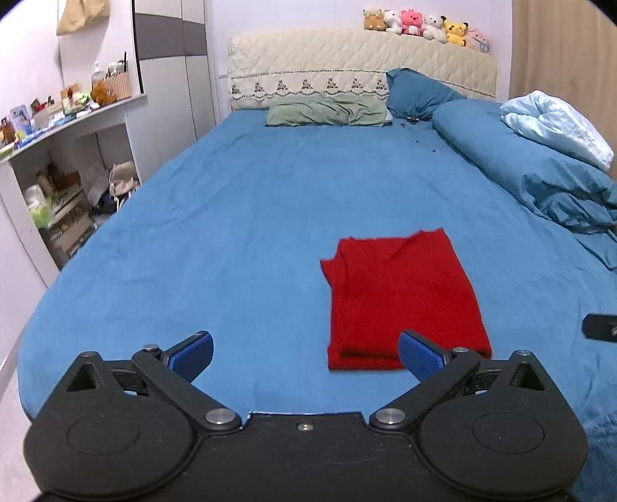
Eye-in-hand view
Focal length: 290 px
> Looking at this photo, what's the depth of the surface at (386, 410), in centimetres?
Depth: 6.2 centimetres.
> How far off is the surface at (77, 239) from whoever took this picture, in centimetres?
Close to 98.1 centimetres.
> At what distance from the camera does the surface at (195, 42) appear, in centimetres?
127.7 centimetres, roughly.
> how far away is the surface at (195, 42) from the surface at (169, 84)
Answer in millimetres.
About 509 millimetres apart.
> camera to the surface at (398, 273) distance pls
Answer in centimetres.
The camera is 32.2 centimetres from the surface at (398, 273).
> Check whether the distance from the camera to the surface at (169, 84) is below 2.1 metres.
yes
